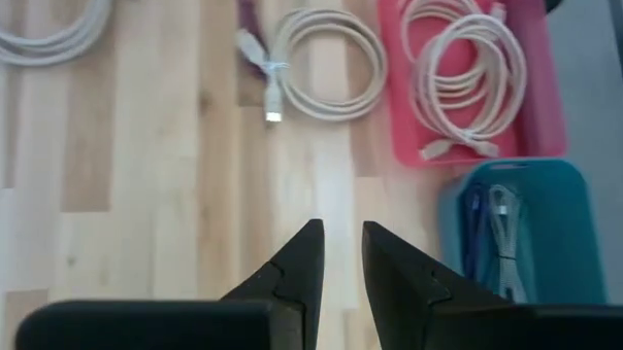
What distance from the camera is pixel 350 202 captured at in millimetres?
388

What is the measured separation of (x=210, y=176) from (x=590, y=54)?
2070 millimetres

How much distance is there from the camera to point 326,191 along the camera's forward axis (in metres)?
0.386

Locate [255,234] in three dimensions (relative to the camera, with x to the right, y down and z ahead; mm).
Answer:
(-61, 65, 366)

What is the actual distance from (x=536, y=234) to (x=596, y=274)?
7.2 centimetres

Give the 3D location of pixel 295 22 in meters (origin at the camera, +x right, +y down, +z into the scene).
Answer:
(-0.020, -0.187, 0.411)

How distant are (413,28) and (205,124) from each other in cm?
28.5

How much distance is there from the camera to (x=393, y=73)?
391 mm

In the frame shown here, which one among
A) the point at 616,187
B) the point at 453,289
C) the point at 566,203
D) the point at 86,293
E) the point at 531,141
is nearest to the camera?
the point at 453,289

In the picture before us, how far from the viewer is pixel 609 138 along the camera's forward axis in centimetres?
158.9

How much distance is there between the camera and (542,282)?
1.275 feet

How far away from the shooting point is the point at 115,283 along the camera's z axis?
13.20 inches

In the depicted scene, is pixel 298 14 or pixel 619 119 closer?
pixel 298 14

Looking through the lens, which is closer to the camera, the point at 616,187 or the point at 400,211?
the point at 400,211

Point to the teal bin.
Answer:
(518,237)

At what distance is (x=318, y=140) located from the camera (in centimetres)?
39.4

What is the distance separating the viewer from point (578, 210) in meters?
0.355

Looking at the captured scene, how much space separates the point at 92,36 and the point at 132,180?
0.524ft
